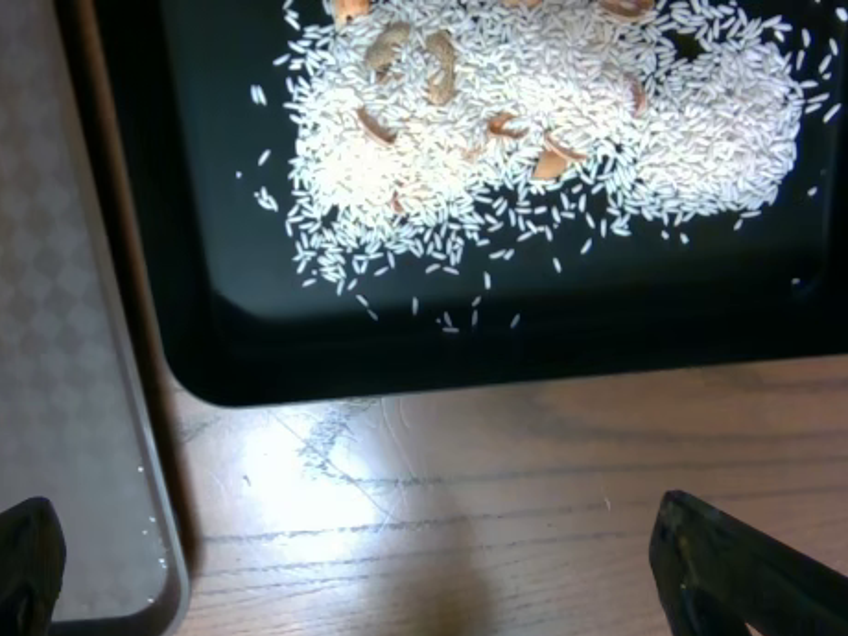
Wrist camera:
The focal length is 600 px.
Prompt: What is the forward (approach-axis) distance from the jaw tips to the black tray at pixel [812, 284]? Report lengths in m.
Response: 0.155 m

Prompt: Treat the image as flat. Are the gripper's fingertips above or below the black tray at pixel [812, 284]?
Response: below

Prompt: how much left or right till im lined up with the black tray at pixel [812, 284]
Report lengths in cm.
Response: right: 18.8 cm

